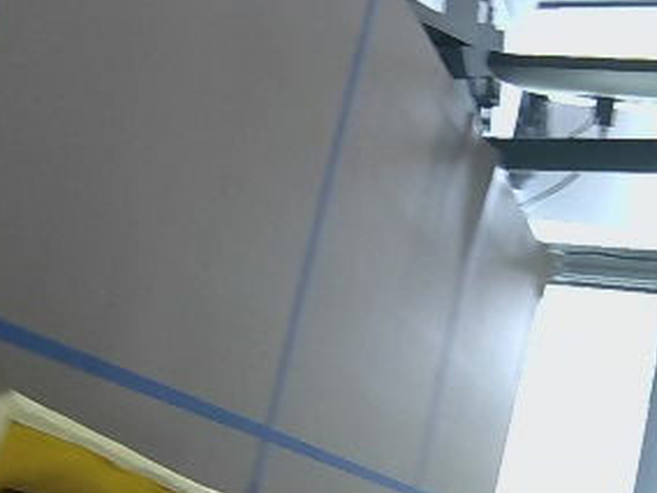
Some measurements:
Compute the depth of the spot at pixel (x=503, y=424) in camera coordinates. Measure in centimetres. Leave out the unit. 99.7
Compute the depth of the spot at pixel (x=500, y=193) in camera coordinates. Measure in centimetres. Leave out the unit. 99.0
Compute the depth of the spot at pixel (x=431, y=227) in camera coordinates. Measure in centimetres. Leave out the unit. 86.9
